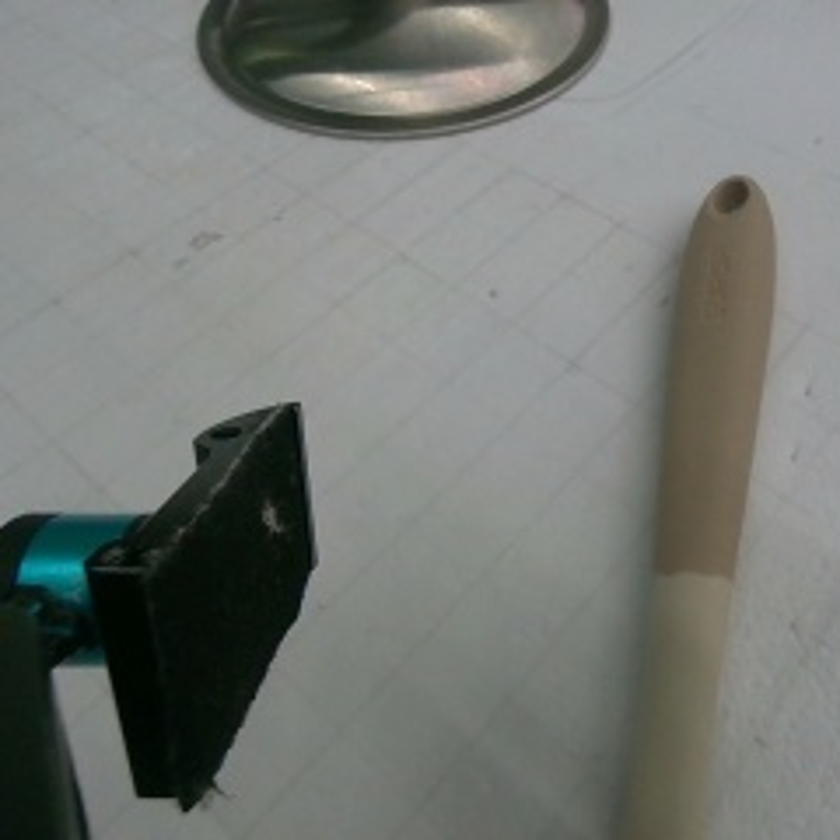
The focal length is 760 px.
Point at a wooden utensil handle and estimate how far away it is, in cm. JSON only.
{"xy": [715, 435], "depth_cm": 16.8}
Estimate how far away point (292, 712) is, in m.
0.14
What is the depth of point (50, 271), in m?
0.21
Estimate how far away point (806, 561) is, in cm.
16.0
